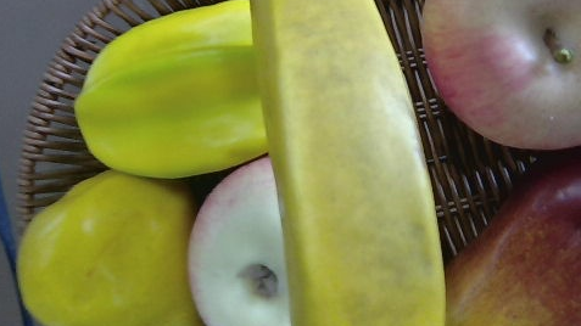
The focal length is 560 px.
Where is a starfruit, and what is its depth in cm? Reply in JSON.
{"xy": [168, 108], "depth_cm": 21.5}
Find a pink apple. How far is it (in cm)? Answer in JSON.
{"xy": [547, 18], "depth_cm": 17.4}
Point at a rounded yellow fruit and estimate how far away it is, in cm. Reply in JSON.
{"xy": [104, 276], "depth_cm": 20.5}
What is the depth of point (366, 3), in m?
0.126
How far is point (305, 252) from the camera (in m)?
0.109
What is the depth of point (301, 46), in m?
0.118
